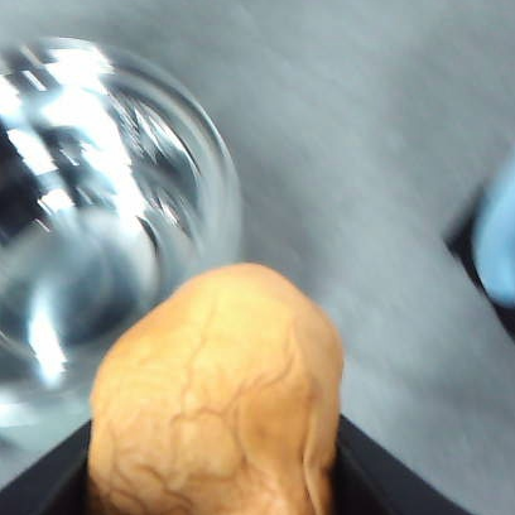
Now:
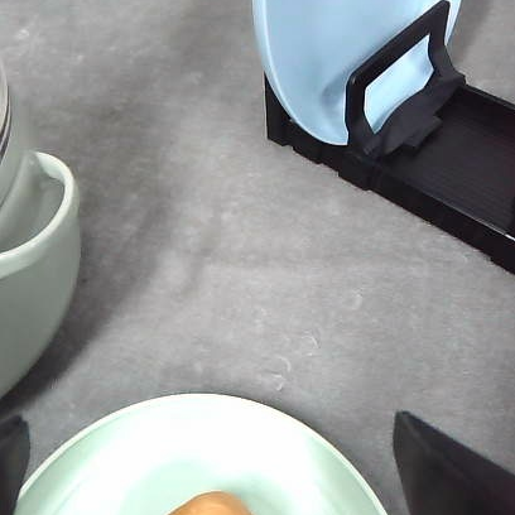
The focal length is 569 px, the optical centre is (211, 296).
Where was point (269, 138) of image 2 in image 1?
[444, 242]
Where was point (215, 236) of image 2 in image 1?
[358, 332]
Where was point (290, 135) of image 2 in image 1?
[466, 254]
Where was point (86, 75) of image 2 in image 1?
[288, 89]
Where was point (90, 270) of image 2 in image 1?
hidden
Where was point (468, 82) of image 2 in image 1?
out of view
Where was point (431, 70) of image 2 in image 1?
out of view
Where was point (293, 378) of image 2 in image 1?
hidden
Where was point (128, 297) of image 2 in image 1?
hidden
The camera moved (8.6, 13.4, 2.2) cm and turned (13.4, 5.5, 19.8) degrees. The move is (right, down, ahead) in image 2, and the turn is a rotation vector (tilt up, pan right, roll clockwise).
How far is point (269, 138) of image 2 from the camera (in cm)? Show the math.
In image 1: (444, 242)
Lens distortion: small
Corrected for the turn = (444, 242) rotated by (-13.4, -5.5, -19.8) degrees = (373, 309)
Disparity in y = 309 - 138 = 171 px
Pixels from centre = 309 - 296 = 13 px
Depth = (focal length * move down - pixels from centre * move ahead) / disparity = (569 * 13.4 - 13 * 2.2) / 171 = (7624.6 - 28.6) / 171 = 7596 / 171 = 44.4 cm
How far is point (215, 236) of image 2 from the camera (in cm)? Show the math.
In image 1: (358, 332)
Lens distortion: small
Corrected for the turn = (358, 332) rotated by (-13.4, -5.5, -19.8) degrees = (332, 421)
Disparity in y = 421 - 236 = 185 px
Pixels from centre = 421 - 296 = 125 px
Depth = (focal length * move down - pixels from centre * move ahead) / disparity = (569 * 13.4 - 125 * 2.2) / 185 = (7624.6 - 275) / 185 = 7349.6 / 185 = 39.7 cm
